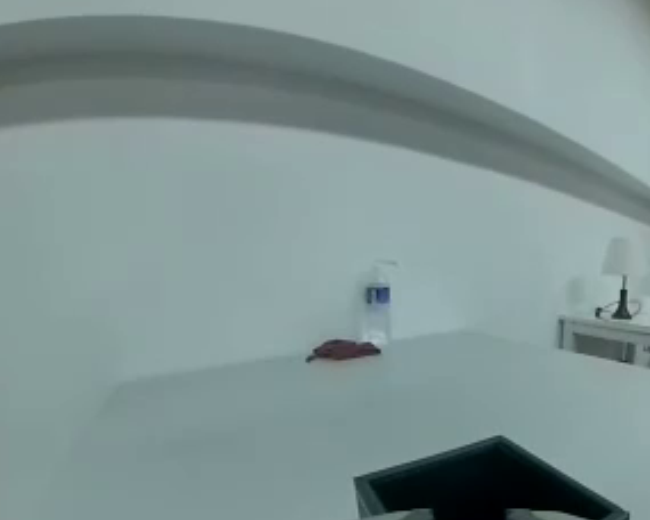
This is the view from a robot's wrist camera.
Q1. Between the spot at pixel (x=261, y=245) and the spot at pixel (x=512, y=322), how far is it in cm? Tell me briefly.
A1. Close to 83.3 centimetres.

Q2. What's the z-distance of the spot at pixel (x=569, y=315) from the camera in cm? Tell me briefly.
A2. It's about 111.0 centimetres away.

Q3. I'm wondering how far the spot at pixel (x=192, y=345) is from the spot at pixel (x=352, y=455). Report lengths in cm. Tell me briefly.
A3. The distance is about 49.4 centimetres.

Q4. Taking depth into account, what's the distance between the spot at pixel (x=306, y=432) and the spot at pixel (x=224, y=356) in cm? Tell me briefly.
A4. About 39.4 centimetres apart.

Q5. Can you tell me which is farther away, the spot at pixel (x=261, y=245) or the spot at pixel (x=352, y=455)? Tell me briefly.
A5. The spot at pixel (x=261, y=245).

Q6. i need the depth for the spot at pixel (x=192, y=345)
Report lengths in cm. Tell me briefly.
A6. Maybe 73.7 centimetres.

